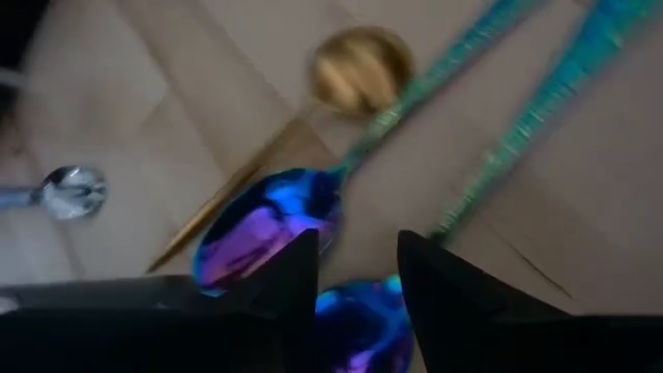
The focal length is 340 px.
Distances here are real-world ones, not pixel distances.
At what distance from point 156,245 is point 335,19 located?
0.147 m

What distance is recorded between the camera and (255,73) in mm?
161

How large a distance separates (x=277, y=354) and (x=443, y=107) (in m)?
0.101

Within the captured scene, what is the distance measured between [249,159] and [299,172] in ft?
0.106

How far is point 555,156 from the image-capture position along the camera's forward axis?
0.344 ft

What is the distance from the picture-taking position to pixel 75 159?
0.738ft

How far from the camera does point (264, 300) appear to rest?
6.1 centimetres

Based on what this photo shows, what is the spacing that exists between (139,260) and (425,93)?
0.572ft

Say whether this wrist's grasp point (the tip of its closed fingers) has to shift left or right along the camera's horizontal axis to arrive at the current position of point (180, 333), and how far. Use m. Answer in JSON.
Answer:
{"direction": "left", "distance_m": 0.026}

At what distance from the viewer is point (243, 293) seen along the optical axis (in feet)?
0.209

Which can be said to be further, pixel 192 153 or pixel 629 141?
pixel 192 153

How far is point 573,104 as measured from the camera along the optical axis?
10.4 centimetres

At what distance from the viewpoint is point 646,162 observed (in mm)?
95

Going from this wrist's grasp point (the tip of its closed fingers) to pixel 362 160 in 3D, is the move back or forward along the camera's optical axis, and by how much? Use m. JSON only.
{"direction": "forward", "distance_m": 0.024}

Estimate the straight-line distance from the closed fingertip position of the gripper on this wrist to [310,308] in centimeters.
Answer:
3.1

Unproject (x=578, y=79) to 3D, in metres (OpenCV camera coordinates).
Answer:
(0.076, -0.034, 0.103)

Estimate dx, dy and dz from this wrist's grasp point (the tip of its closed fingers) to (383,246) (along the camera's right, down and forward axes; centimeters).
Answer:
(0.9, 0.2, 1.7)

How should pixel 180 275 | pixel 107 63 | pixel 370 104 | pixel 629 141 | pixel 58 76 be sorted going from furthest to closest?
pixel 58 76
pixel 107 63
pixel 180 275
pixel 370 104
pixel 629 141

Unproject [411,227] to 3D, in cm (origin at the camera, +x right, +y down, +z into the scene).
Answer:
(2.9, 1.4, 12.3)

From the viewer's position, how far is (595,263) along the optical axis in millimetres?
99

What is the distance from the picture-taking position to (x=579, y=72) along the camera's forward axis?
0.103 m

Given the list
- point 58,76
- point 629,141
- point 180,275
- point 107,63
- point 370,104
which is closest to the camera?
point 629,141

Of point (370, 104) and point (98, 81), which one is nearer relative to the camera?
point (370, 104)

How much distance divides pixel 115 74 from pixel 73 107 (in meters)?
0.049

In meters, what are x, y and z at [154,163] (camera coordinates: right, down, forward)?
(-0.101, -0.015, 0.189)

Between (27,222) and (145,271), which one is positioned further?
(27,222)

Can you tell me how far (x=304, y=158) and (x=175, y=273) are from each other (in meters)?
0.095
